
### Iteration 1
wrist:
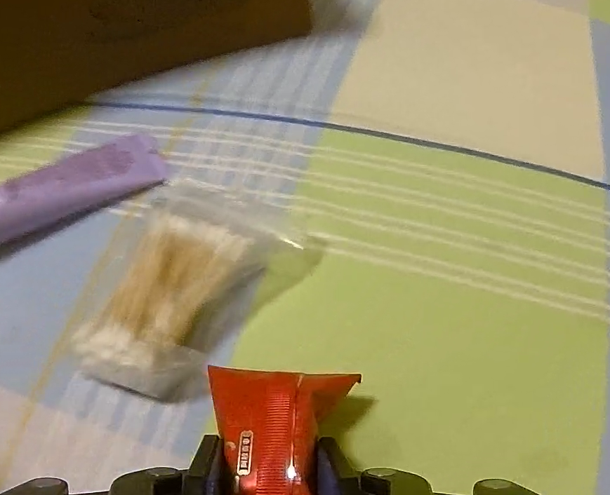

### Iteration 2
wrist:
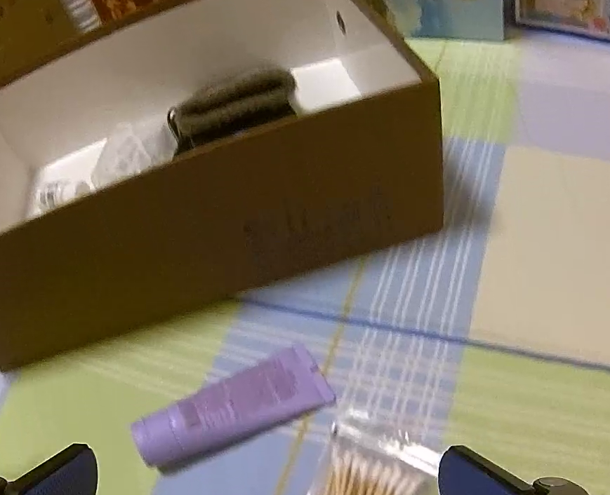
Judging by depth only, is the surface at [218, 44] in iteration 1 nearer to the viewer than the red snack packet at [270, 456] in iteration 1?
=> No
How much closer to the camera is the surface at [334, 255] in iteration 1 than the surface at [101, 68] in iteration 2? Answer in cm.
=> 21.7
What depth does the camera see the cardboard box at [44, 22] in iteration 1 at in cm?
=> 24.6
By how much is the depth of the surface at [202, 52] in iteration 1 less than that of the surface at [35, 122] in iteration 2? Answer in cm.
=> 15.7
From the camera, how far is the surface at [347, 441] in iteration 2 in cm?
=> 25.5
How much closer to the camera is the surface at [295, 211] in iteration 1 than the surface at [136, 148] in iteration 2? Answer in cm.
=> 19.7
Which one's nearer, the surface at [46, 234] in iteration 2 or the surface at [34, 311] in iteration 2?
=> surface at [46, 234] in iteration 2
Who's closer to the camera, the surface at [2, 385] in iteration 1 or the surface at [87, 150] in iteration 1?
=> surface at [2, 385] in iteration 1
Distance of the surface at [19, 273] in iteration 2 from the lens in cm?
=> 27.4
